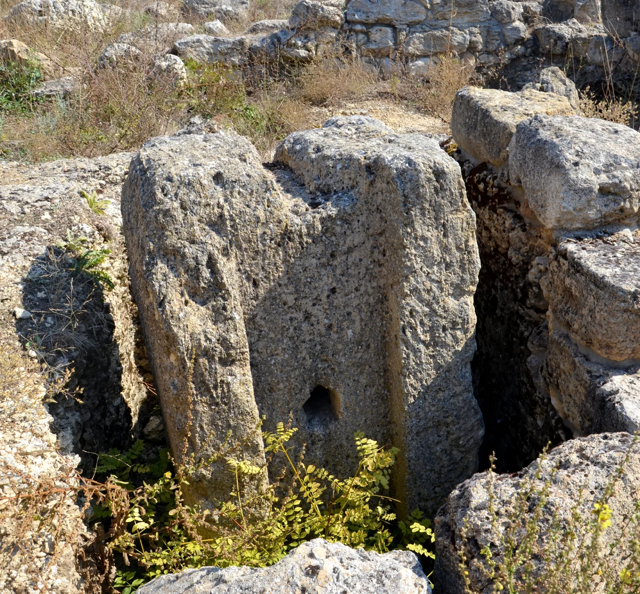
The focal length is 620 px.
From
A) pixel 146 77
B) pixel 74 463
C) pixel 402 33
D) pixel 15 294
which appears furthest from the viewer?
pixel 402 33

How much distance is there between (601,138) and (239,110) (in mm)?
4527

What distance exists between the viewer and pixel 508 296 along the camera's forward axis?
3.02 meters

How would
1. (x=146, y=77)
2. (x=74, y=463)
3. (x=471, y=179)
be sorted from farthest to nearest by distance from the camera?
(x=146, y=77) → (x=471, y=179) → (x=74, y=463)

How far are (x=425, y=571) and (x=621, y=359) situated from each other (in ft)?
3.66

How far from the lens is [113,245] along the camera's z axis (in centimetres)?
326

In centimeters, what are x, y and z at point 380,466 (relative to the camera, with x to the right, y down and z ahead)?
(23, 64, 232)

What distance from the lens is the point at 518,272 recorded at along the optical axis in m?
2.93

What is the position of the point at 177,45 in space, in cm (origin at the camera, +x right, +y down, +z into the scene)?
(-179, -317, 774)

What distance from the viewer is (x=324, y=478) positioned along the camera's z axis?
259cm

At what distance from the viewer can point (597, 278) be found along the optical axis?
227 centimetres

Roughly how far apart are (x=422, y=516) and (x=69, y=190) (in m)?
2.56

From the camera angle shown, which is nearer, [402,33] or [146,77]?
[146,77]

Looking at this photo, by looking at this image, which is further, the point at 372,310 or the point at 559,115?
the point at 559,115

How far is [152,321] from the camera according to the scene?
217 centimetres

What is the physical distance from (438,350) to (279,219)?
82 cm

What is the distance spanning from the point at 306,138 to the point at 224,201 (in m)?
0.65

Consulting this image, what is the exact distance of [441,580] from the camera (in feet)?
6.12

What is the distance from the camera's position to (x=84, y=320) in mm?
2779

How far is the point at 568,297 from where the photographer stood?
248 cm

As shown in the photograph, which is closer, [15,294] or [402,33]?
[15,294]

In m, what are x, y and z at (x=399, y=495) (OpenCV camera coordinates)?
(0.34, 0.84, 2.62)

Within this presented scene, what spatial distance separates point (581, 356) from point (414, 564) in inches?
44.8
